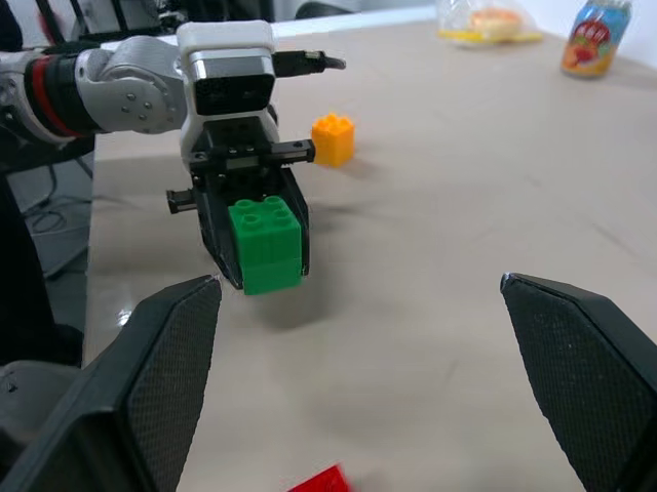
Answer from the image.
Tell me the distance from the viewpoint to the spot at pixel (x=549, y=365).
1. 4.5 cm
2. 2.4 cm
3. 8.2 cm
4. 15.0 cm

3. 8.2 cm

Let me know the depth of the spot at pixel (x=145, y=314).
1. 7.3 cm
2. 3.4 cm

1. 7.3 cm

Is the spot at pixel (x=517, y=317) farther from the camera than the spot at pixel (x=181, y=394)?
1. Yes
2. No

1. Yes

How far off is the spot at pixel (x=586, y=65) from whoever took this picture?
1. 108.4 cm
2. 56.0 cm
3. 28.9 cm

2. 56.0 cm

The spot at pixel (x=527, y=341) is how far from the camera?
1. 4.3 cm
2. 19.0 cm
3. 9.1 cm
4. 2.1 cm

3. 9.1 cm

How much distance lies between the spot at pixel (x=549, y=365) and the spot at pixel (x=145, y=314), point to point?
1. 3.7 cm
2. 7.9 cm

2. 7.9 cm

The spot at pixel (x=351, y=272) is how far from the camera?
1. 59.0 cm
2. 121.7 cm
3. 28.6 cm

3. 28.6 cm

